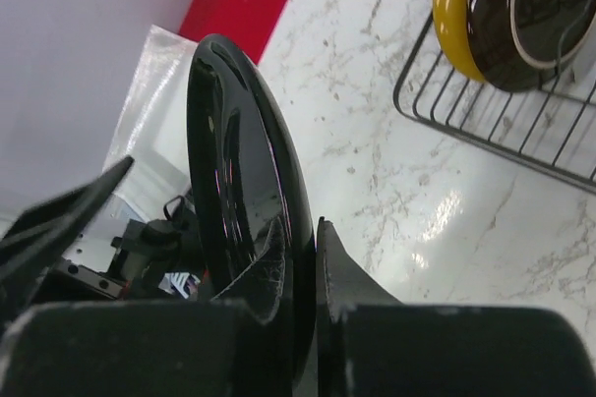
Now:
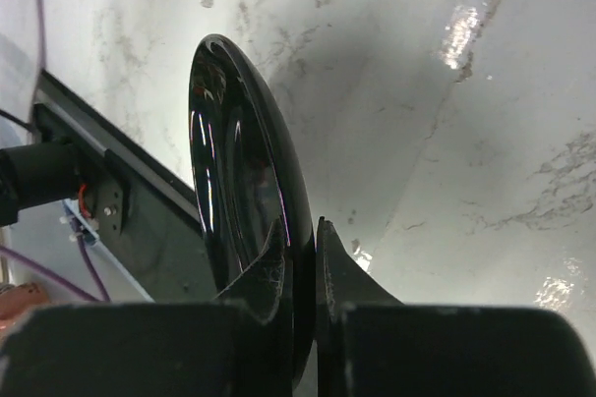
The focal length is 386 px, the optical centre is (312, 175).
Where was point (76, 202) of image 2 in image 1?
[184, 280]
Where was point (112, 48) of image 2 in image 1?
hidden
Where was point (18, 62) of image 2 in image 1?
[169, 175]
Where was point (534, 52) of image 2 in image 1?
[522, 221]
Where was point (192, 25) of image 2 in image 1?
[337, 179]
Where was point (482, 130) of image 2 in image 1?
[500, 251]
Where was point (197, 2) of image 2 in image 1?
[344, 169]
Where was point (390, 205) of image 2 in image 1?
[451, 287]
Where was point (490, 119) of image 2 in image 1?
[503, 246]
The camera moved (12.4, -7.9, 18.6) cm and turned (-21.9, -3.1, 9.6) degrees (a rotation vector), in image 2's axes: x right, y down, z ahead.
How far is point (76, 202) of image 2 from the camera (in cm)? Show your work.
Match in image 1: (184, 280)
Lens distortion: small
Without the rotation = (184, 280) rotated by (21.9, 3.1, -9.6) degrees = (217, 147)
Disparity in x = 217 − 76 = 141 px
Pixels from centre = 217 − 312 = -95 px
Depth = (focal length × move right − pixels from centre × move ahead) ÷ disparity = (386 × 12.4 − (-95) × 18.6) ÷ 141 = (4786.4 − (-1767)) ÷ 141 = 6553.4 ÷ 141 = 46.5 cm
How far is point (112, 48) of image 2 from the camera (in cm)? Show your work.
Match in image 1: hidden, so can't triangulate
Estimated depth ≈ 33.3 cm
